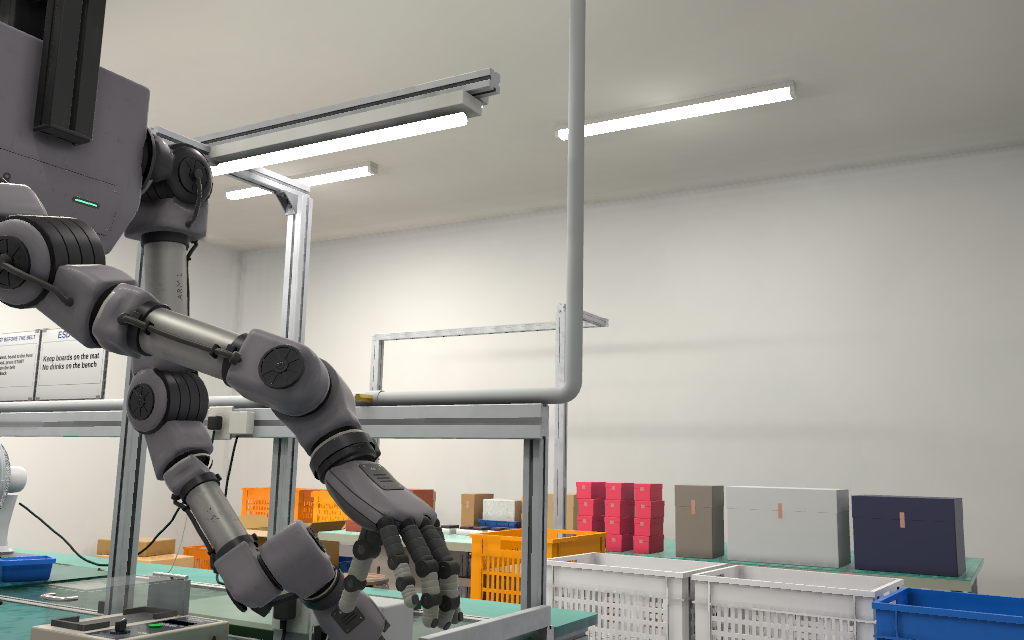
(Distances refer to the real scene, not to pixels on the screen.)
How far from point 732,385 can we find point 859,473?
2.785ft

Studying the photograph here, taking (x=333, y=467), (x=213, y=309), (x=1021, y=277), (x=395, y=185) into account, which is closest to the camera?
(x=333, y=467)

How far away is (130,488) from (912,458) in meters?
4.114

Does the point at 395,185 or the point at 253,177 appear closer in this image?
the point at 253,177

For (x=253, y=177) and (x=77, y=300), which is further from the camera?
(x=253, y=177)

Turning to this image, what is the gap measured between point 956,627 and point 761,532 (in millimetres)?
1674

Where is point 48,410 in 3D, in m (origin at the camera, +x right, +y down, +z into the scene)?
(-1.387, 0.271, 2.659)

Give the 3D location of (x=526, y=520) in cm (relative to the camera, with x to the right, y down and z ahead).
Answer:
(3.0, 41.3, 183.1)

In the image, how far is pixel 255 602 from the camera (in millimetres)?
1169

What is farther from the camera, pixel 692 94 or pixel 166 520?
pixel 166 520

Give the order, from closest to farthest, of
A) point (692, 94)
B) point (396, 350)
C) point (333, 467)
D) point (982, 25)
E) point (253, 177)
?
point (333, 467) → point (253, 177) → point (982, 25) → point (692, 94) → point (396, 350)

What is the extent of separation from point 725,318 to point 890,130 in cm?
140.7

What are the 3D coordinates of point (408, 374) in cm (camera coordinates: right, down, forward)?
(-75.1, 39.6, 645.0)

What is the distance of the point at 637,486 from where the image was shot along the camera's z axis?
392.2 centimetres

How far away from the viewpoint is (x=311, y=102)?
14.241ft

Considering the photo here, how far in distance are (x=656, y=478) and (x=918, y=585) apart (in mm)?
2243

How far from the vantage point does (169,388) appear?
1271mm

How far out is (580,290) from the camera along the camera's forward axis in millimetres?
1833

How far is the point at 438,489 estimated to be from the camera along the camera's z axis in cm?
617.2

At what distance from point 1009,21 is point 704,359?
8.207 ft

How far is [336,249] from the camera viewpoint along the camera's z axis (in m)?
6.983

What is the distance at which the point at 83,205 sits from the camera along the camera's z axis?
119.2 cm

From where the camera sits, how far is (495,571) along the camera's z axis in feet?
11.081
